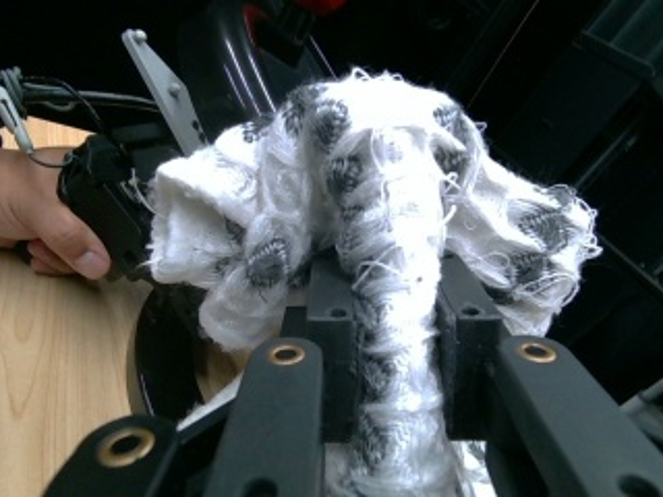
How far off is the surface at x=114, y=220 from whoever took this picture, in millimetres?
259 millimetres
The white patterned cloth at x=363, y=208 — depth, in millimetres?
86 millimetres
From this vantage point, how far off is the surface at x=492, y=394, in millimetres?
73 millimetres
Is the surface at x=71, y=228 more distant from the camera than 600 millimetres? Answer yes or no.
no
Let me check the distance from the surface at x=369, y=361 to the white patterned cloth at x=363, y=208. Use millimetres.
28 millimetres
